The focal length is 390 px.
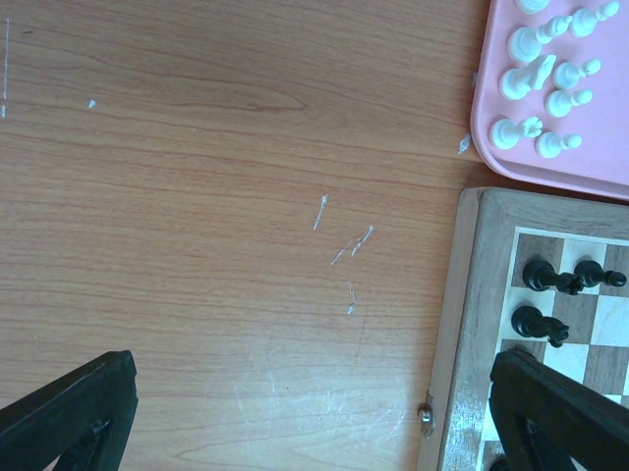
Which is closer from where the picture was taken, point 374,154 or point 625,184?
point 374,154

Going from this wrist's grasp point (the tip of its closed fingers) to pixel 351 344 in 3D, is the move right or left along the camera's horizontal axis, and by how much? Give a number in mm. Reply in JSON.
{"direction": "right", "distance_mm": 23}

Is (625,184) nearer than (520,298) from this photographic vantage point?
No

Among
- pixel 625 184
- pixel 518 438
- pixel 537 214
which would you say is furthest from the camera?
pixel 625 184

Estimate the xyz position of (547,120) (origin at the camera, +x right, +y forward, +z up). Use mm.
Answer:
(146, 234, 72)

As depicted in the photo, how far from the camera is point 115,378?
0.09 metres

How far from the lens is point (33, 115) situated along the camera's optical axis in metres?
0.19

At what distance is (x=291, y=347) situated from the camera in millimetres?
222

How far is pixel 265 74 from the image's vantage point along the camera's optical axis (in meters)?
0.21

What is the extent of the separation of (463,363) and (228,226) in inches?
5.98

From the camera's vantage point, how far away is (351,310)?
0.23m

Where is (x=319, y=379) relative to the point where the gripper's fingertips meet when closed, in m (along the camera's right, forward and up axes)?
(0.005, 0.131, -0.049)

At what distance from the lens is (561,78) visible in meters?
0.23

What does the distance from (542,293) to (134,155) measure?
0.24 m

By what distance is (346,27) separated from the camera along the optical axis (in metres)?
0.21

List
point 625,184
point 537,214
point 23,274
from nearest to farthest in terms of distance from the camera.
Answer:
point 23,274
point 537,214
point 625,184

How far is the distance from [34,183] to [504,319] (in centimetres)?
26.0

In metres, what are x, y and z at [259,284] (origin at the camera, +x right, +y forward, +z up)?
(-0.028, 0.215, -0.026)

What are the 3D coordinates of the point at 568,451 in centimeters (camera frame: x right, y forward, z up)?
(4.6, 6.8, -3.8)

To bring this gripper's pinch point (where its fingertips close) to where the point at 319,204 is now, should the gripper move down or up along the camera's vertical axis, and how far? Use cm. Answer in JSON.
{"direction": "up", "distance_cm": 5.3}

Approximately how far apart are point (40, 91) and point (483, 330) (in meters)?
0.26

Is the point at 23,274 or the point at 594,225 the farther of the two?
the point at 594,225

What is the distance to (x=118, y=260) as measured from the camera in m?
0.20

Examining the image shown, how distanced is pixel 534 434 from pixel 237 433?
18.1cm

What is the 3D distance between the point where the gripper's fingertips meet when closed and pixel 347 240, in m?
0.13

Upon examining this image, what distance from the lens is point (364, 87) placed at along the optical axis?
216mm

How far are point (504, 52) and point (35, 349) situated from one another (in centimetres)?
30.7
